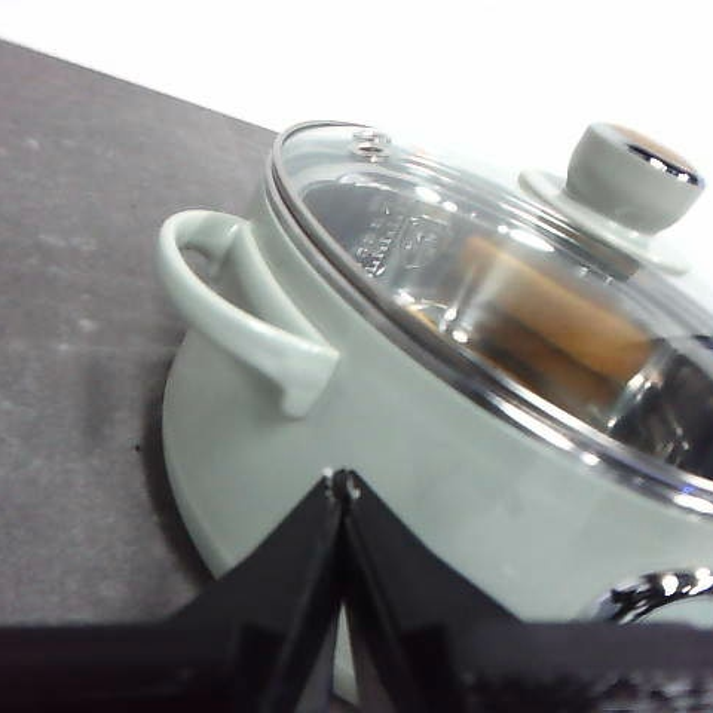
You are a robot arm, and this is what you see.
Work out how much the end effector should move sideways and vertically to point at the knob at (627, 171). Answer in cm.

Right by 9.7 cm / up by 5.1 cm.

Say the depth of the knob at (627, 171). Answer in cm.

22.8 cm.

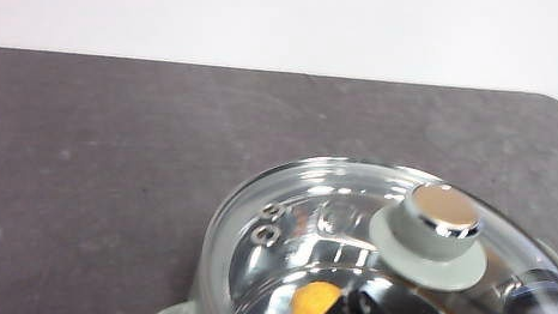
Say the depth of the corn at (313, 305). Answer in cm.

36.6 cm.

